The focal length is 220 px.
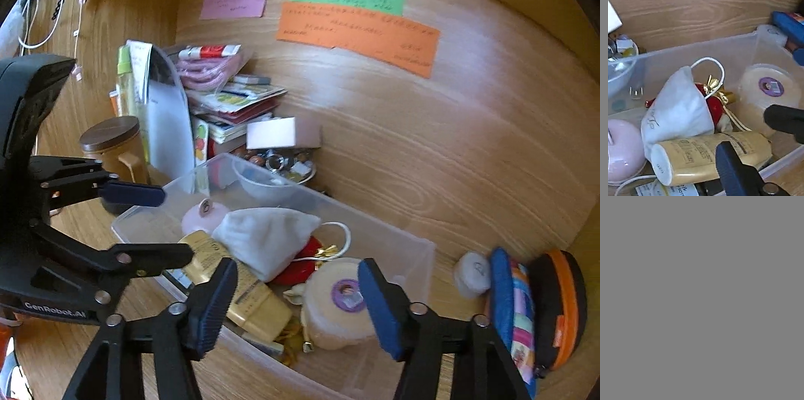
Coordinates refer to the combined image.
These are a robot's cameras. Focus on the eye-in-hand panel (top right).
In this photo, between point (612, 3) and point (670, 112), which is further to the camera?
point (612, 3)

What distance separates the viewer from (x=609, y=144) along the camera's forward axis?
167 mm

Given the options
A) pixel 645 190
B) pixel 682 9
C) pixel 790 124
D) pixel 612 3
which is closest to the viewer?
pixel 790 124

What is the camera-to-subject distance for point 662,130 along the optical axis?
163mm

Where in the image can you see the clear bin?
(782,164)

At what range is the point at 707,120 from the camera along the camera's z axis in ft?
0.593

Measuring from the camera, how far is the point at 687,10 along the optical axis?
0.318 m

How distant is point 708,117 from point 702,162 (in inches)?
1.82

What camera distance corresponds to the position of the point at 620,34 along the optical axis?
0.259 m

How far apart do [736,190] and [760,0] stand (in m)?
0.374

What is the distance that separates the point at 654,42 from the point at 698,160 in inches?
9.24

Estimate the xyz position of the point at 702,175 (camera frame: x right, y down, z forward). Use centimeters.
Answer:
(-0.1, 5.2, 14.2)

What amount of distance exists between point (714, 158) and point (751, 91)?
0.083 m

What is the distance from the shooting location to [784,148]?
247 mm

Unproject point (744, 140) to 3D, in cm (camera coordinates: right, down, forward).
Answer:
(3.4, 3.5, 18.2)

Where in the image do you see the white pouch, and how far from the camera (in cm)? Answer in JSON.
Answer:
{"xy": [681, 110], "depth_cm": 16.0}

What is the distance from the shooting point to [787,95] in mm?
211

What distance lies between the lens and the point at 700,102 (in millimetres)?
174

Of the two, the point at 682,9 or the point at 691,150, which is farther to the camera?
the point at 682,9
